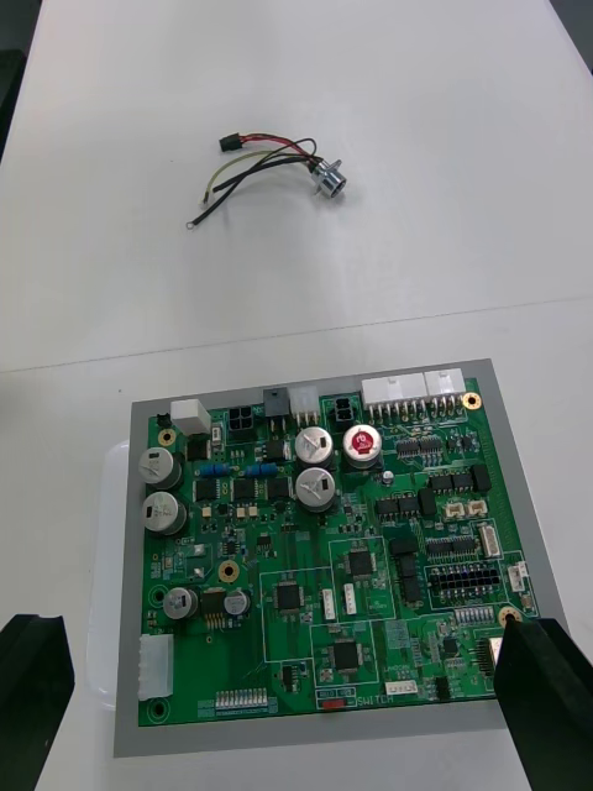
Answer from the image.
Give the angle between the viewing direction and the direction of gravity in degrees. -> 27
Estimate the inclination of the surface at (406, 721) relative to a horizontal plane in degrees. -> 1
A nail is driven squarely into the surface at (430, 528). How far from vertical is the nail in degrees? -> 6
